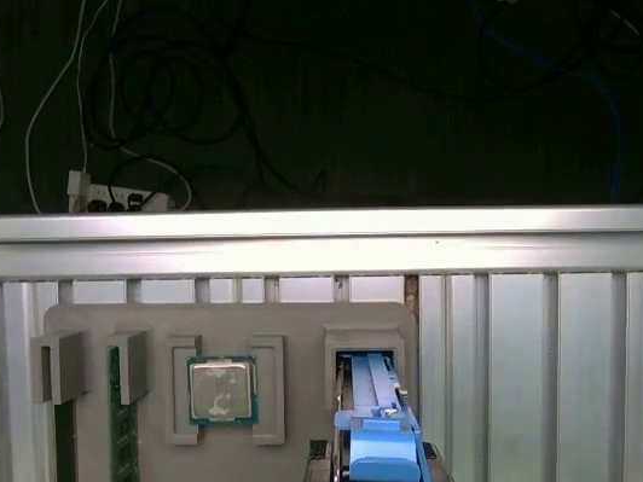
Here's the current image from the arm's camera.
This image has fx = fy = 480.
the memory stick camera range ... 25 centimetres
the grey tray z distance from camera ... 27 centimetres
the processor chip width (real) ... 4 centimetres
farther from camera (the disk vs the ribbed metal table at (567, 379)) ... The ribbed metal table
